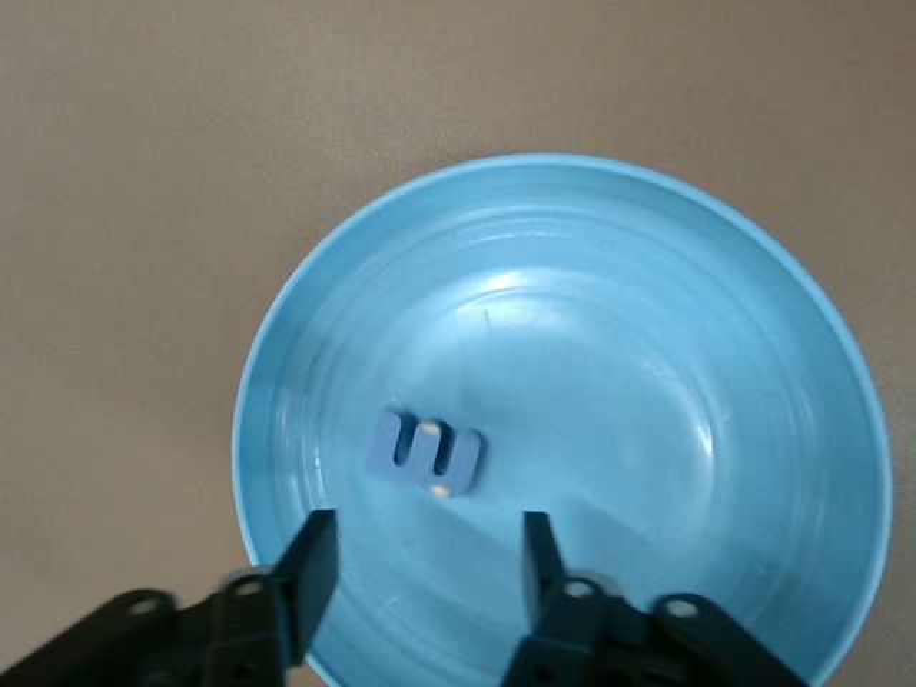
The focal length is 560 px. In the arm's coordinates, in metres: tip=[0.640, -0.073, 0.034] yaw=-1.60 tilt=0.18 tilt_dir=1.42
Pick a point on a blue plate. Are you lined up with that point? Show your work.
Blue plate: at (644, 359)
Where the gripper would land: (449, 520)
Gap right in the image ~ 0.065 m
Gap up in the image ~ 0.057 m
Image right, in the arm's axes = (cos(yaw), sin(yaw)) = (cos(-1.60), sin(-1.60)) = (-0.029, -1.000)
Image up, in the arm's axes = (-sin(yaw), cos(yaw)) = (1.000, -0.029)
Move = gap right * image right + gap up * image up = 0.065 * (-0.029, -1.000) + 0.057 * (1.000, -0.029) = (0.055, -0.067) m
Target = tip + move = (0.640, -0.073) + (0.055, -0.067) = (0.695, -0.140) m
Distance to move = sqrt(0.055**2 + (-0.067)**2) = 0.087 m
Lined up (within 0.02 m)? 0.087 >= 0.02, so no
